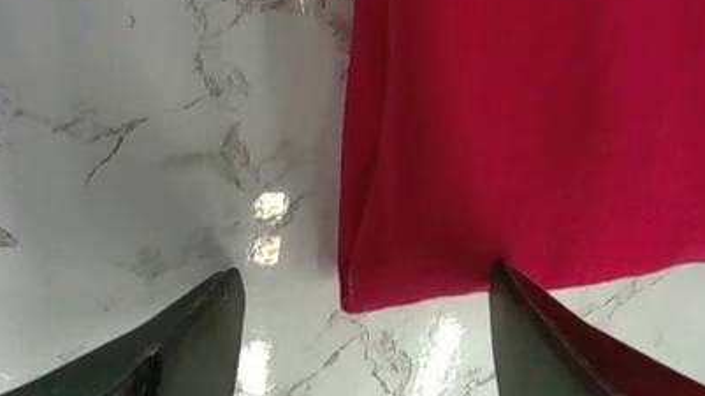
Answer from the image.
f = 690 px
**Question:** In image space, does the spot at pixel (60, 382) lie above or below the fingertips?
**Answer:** below

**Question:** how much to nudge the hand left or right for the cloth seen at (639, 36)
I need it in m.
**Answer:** 0.056 m right

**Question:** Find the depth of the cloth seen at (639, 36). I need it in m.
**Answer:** 0.139 m

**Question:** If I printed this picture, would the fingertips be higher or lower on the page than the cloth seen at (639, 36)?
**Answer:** lower

